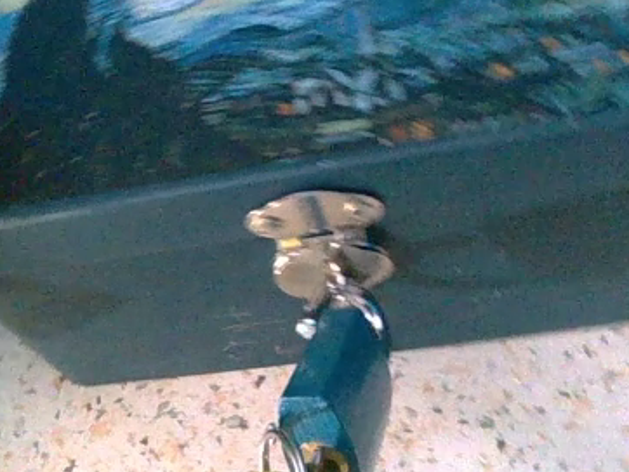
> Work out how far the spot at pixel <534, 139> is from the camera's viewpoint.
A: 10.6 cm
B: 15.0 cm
A
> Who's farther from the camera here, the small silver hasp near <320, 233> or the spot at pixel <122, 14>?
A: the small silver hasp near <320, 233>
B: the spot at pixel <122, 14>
B
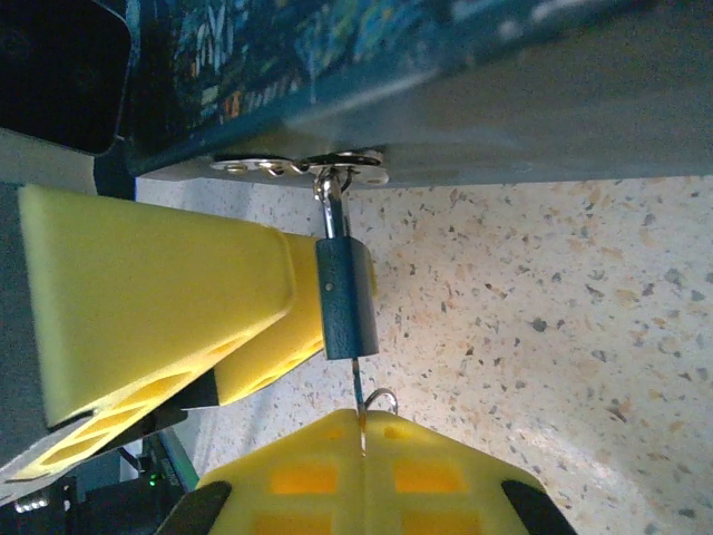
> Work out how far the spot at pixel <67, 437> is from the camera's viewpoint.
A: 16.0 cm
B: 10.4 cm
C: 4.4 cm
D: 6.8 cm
D
